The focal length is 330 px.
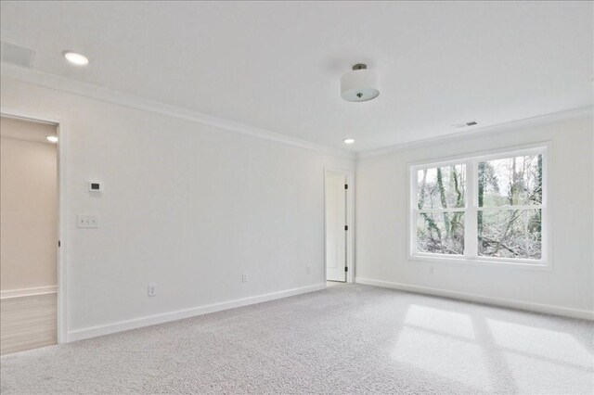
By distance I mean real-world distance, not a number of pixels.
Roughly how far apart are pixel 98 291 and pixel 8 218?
3.10 m

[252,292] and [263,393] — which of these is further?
[252,292]

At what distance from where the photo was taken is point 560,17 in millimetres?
2088

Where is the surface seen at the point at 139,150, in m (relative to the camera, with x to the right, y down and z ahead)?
(-1.66, -0.49, 3.52)

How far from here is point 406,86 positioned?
3.17 m

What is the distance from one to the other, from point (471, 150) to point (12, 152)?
6.81 m

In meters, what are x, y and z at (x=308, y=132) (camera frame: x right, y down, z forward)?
(0.17, -0.93, 4.74)

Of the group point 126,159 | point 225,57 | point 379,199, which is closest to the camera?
point 225,57

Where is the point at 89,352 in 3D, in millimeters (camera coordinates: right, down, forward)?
(-1710, 1281, 2746)

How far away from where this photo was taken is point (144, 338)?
3.06 meters

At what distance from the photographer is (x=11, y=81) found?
2.80 m

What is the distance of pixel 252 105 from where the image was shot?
12.1ft

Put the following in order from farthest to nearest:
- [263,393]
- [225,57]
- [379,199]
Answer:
[379,199] > [225,57] > [263,393]

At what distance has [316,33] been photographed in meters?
2.28

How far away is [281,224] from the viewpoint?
4.88 metres

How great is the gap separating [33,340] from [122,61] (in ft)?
8.66

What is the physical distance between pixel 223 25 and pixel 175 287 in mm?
2771

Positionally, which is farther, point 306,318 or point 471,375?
point 306,318

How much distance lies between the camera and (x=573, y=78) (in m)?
2.98

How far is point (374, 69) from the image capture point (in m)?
2.79

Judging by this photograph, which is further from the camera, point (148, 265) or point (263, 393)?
point (148, 265)

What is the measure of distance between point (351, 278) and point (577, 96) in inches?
161

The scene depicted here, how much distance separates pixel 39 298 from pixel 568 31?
6.70m
